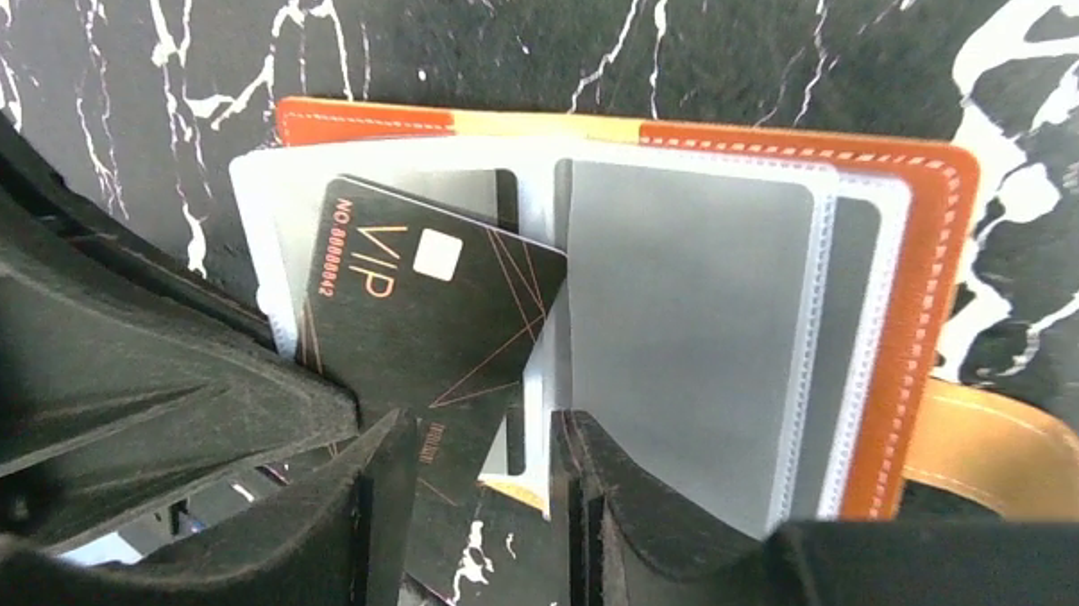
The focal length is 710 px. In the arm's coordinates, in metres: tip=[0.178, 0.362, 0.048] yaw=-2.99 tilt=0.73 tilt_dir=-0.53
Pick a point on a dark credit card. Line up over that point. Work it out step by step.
Dark credit card: pixel (421, 328)
Spot straight below the gripper: (541, 377)
Error right in the picture: about -0.024 m
Error up in the picture: about 0.012 m
Picture right, in the arm's axes = (cos(yaw), sin(yaw)) = (cos(-2.99), sin(-2.99)) = (-0.989, -0.151)
Picture up, in the arm's axes = (-sin(yaw), cos(yaw)) = (0.151, -0.989)
Move = error right * picture right + error up * picture up = -0.024 * (-0.989, -0.151) + 0.012 * (0.151, -0.989) = (0.026, -0.008) m
New position = tip + move = (0.178, 0.362) + (0.026, -0.008) = (0.204, 0.354) m
Distance to move = sqrt(0.026^2 + (-0.008)^2) = 0.027 m
Lined up before the move (within 0.02 m)? 0.027 >= 0.02, so no
